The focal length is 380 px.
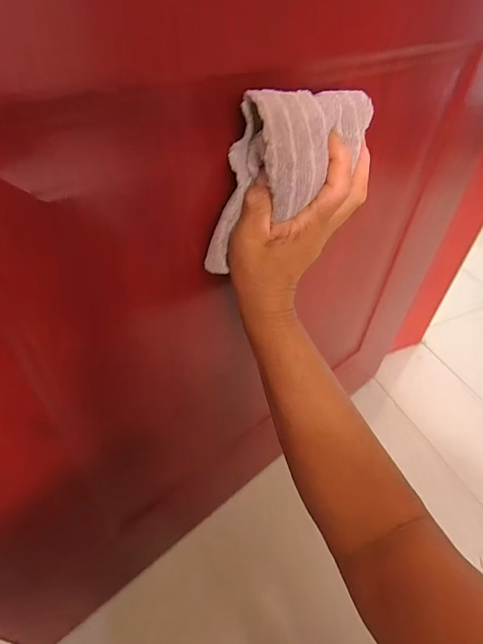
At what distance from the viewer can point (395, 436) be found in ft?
2.747

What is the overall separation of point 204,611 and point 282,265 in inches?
26.06

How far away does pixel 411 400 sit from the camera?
1034 millimetres

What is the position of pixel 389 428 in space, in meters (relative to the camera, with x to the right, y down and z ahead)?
(0.332, 0.239, 0.855)

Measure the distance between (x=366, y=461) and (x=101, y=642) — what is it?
0.579 metres

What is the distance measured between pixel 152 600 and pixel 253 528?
0.204m

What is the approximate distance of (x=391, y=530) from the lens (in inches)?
10.93

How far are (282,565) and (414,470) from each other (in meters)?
0.327

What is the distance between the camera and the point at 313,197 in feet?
0.864

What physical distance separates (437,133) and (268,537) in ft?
2.299

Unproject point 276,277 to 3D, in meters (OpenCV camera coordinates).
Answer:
(0.027, -0.034, 0.289)

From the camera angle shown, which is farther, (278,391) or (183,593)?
(183,593)

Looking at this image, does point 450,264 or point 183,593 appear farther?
point 450,264

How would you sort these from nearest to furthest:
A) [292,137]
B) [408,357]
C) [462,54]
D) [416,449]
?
[292,137] < [462,54] < [416,449] < [408,357]

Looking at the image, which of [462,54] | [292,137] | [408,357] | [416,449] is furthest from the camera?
[408,357]

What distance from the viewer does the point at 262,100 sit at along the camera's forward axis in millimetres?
227

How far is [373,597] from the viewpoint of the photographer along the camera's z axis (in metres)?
0.272

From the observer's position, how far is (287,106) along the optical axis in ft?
0.758

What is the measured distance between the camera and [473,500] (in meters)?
0.750

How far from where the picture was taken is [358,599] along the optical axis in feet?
0.933

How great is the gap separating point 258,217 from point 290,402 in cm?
14.5

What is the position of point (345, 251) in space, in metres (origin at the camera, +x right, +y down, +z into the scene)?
(0.138, -0.093, 0.503)
